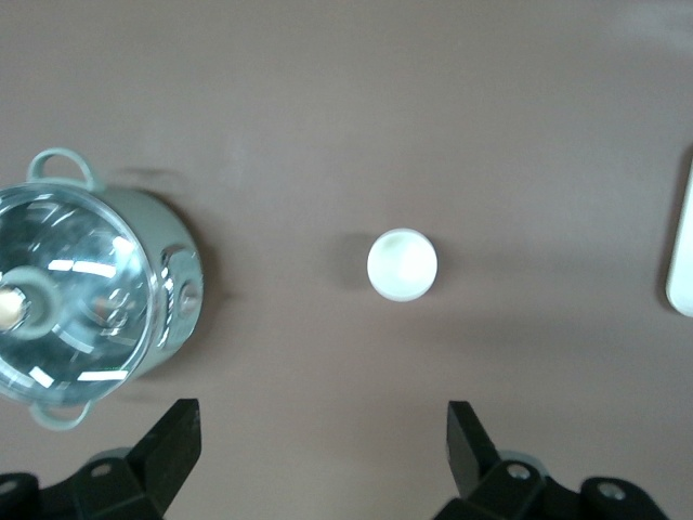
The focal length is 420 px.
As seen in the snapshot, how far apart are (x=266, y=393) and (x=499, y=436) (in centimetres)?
32.3

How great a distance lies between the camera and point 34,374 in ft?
1.566

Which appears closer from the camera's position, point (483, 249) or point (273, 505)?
point (483, 249)

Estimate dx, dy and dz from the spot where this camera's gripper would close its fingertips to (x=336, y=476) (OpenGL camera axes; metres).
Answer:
(-0.009, -0.235, -0.423)

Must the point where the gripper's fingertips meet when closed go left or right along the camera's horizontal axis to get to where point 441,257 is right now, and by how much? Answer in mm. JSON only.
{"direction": "right", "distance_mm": 129}

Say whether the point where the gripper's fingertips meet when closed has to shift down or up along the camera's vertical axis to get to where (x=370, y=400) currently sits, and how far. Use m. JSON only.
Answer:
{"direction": "down", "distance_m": 0.123}

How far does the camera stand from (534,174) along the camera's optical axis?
0.526 m

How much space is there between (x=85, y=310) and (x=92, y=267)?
0.056 m

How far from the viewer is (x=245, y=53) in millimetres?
529

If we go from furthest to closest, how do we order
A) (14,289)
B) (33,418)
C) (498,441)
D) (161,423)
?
(33,418), (498,441), (14,289), (161,423)

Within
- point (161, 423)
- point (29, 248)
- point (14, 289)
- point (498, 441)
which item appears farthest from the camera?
point (498, 441)

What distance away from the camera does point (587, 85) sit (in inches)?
20.08

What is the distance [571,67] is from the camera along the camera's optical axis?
509mm

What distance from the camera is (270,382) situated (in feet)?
1.896

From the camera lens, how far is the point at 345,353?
0.567 meters

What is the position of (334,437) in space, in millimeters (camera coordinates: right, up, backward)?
(-22, -239, -581)

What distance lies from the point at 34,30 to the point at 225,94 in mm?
264

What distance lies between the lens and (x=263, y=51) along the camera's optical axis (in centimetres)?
52.8

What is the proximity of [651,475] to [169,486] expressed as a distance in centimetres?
66.8

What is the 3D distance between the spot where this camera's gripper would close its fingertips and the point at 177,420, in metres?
0.057

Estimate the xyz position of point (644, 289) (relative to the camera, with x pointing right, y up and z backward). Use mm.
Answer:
(378, -32, -534)

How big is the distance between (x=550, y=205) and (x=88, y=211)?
55.4cm

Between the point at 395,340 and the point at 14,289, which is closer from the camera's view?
the point at 14,289

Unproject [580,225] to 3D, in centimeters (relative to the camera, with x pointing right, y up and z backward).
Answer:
(29.3, 4.9, -52.9)

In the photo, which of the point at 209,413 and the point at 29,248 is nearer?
the point at 29,248

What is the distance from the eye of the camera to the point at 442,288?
0.549 metres

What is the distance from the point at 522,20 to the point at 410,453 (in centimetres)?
57.7
